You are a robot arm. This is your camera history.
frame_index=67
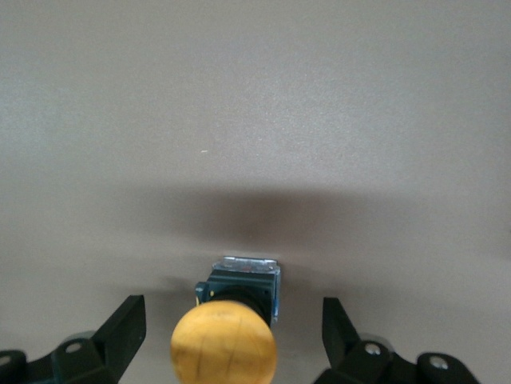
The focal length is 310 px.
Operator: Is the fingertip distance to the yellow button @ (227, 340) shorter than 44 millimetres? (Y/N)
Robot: N.
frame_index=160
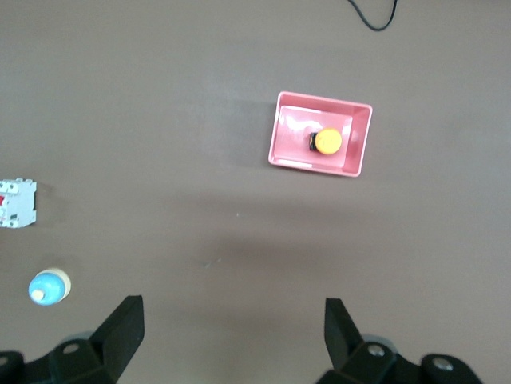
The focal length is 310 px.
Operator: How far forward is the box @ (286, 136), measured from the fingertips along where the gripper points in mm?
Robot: 391
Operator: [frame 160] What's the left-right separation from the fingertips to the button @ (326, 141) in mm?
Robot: right 115
